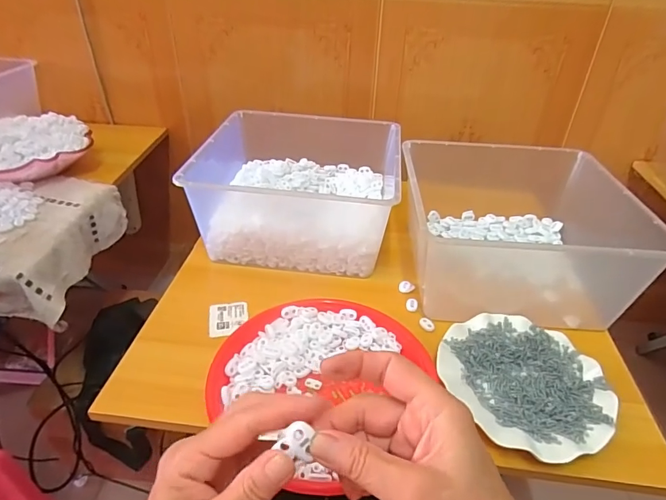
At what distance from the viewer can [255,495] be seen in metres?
0.227

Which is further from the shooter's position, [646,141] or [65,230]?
[646,141]

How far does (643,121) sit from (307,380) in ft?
2.965

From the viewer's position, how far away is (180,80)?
3.214 ft

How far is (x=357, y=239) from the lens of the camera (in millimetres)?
619

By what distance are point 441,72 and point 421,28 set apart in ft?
0.322

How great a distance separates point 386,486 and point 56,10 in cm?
127.9

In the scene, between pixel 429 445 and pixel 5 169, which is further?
pixel 5 169

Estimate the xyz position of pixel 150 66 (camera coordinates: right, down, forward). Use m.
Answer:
(-0.396, -0.398, 0.963)

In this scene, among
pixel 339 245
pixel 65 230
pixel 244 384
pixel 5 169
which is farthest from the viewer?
pixel 5 169

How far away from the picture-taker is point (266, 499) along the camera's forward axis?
0.747 feet

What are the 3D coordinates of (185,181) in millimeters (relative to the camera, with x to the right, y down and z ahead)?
(-189, -87, 570)

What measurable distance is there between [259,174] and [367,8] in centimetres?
39.7

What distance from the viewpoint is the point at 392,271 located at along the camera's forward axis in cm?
66.5

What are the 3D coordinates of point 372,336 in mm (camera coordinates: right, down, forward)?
(48, 105, 540)

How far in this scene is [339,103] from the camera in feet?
3.243

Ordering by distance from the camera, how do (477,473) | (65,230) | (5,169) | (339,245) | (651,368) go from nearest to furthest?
(477,473) < (339,245) < (65,230) < (5,169) < (651,368)

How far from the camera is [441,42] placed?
89.3 cm

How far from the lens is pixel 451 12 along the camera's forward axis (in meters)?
0.859

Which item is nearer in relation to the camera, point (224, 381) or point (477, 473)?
point (477, 473)

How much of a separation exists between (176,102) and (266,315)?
68.2cm

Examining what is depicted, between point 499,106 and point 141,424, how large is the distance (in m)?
0.877

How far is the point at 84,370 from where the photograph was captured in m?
0.809
